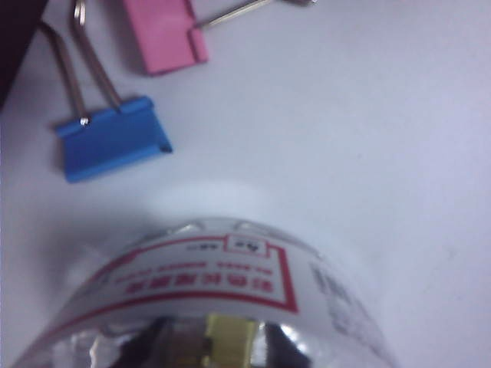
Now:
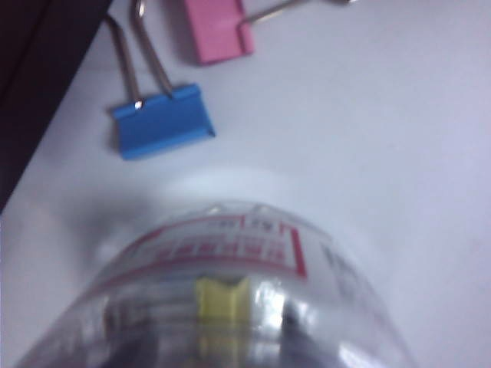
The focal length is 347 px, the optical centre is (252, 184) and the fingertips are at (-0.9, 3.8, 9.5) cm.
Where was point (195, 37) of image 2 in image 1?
[140, 45]
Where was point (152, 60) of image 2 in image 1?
[97, 72]
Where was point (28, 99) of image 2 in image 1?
out of view
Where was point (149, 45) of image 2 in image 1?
[93, 55]
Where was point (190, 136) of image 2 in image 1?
[145, 153]
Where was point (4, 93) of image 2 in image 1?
out of view
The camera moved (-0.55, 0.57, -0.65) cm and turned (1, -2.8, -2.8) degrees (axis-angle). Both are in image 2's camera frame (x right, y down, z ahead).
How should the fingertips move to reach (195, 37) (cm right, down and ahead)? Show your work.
Match in image 1: (140, 45)
Lens distortion: small
With the camera's turn undone = (140, 45) rotated by (-1, 2.8, 2.8) degrees = (166, 49)
Disparity in x = 166 - 195 = -29 px
Pixels from centre = 166 - 252 = -86 px
Depth = (focal length * move right - pixels from centre * move ahead) / disparity = (347 * (-0.55) - (-86) * (-0.65)) / (-29) = (-190.85 - 55.9) / (-29) = -246.75 / (-29) = 8.5 cm
Right of the camera = (x - centre x) * depth / focal length = (195 - 252) * 8.5 / 347 = -1.4 cm
Down from the camera = (y - centre y) * depth / focal length = (37 - 184) * 8.5 / 347 = -3.6 cm
From the fingertips = (right, down, depth) - fingertips = (-1.4, -3.6, 8.5) - (-0.9, 3.8, 9.5) = (-0.5, -7.4, -1.0) cm
Is that point where the fingertips would close? no
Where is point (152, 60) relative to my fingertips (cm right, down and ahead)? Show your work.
Match in image 1: (97, 72)
Lens distortion: small
With the camera's turn undone = (97, 72) rotated by (-1, 2.8, 2.8) degrees = (123, 74)
Disparity in x = 123 - 152 = -29 px
Pixels from centre = 123 - 252 = -129 px
Depth = (focal length * move right - pixels from centre * move ahead) / disparity = (347 * (-0.55) - (-129) * (-0.65)) / (-29) = (-190.85 - 83.85) / (-29) = -274.7 / (-29) = 9.5 cm
Right of the camera = (x - centre x) * depth / focal length = (152 - 252) * 9.5 / 347 = -2.7 cm
Down from the camera = (y - centre y) * depth / focal length = (60 - 184) * 9.5 / 347 = -3.4 cm
From the fingertips = (right, down, depth) - fingertips = (-2.7, -3.4, 9.5) - (-0.9, 3.8, 9.5) = (-1.8, -7.2, 0.0) cm
Is that point where the fingertips would close? no
